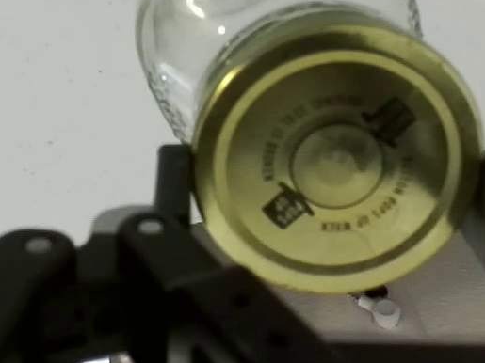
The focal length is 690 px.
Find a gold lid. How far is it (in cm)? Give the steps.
Position in the image: (337, 134)
Endpoints: (202, 110), (470, 199)
Span in pixels = sqrt((470 - 202)**2 + (199 - 110)**2) = 282 px
Actual span ~ 6.3 cm
Depth = focal length * actual span / span in pixels = 690 * 6.3 / 282 = 15.4 cm
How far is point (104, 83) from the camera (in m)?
0.36
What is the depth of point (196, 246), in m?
0.12
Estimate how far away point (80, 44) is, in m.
0.34
